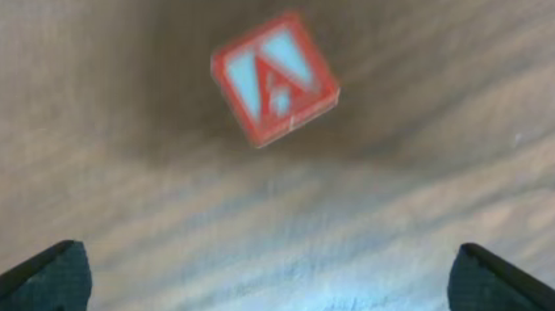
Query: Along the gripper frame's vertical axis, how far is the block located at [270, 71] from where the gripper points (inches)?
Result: Just 1.1 inches up.
